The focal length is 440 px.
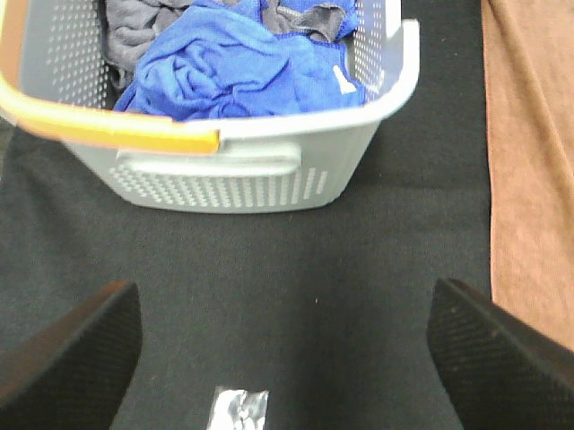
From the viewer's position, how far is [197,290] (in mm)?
413

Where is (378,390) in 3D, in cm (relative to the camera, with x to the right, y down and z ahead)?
(8.0, 16.6, 38.1)

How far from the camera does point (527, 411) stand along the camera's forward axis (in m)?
0.078

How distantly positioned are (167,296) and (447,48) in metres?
0.414

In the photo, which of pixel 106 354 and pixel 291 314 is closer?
pixel 106 354

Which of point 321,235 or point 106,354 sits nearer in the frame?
point 106,354

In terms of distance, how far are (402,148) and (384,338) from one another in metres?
0.196

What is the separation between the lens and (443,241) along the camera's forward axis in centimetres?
43.3

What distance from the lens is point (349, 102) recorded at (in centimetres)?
39.3

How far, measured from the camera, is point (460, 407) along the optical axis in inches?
4.13

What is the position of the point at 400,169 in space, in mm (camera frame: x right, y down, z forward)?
(120, -27, 462)

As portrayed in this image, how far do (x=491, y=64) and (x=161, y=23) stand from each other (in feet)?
1.196

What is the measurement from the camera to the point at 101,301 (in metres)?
0.101

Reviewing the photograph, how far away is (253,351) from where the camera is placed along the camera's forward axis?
39.2 cm

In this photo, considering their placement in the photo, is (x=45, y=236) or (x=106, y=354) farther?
(x=45, y=236)

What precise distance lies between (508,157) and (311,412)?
0.320m

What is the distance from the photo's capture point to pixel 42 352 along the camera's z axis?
0.081 meters
